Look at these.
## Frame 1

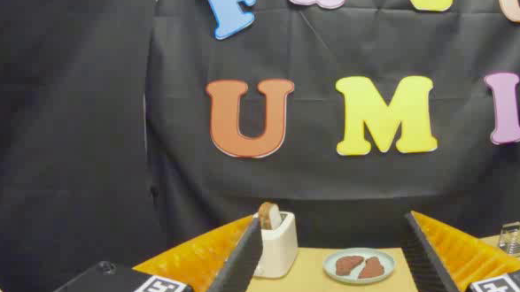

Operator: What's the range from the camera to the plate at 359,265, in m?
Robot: 0.727 m.
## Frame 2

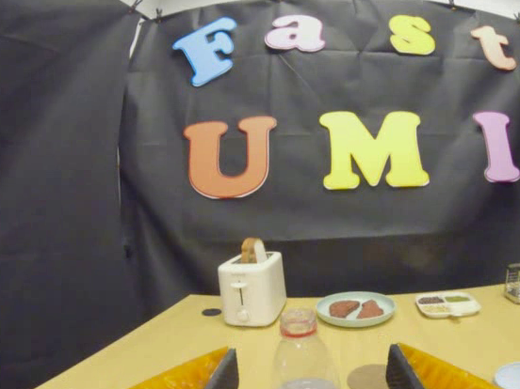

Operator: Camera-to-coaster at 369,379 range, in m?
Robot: 0.371 m.
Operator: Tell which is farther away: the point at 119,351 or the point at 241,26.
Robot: The point at 241,26.
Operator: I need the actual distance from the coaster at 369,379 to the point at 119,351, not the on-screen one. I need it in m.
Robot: 0.498 m.
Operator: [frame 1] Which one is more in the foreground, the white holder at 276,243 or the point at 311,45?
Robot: The white holder at 276,243.
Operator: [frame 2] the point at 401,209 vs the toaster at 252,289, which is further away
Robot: The point at 401,209.
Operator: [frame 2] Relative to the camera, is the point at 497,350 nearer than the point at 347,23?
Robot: Yep.
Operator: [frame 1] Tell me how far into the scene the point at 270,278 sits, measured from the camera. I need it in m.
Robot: 0.720 m.
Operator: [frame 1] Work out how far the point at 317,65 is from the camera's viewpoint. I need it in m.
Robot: 0.965 m.
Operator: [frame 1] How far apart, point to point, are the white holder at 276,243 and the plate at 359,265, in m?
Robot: 0.260 m.
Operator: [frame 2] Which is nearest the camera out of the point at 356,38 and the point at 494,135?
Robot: The point at 494,135.
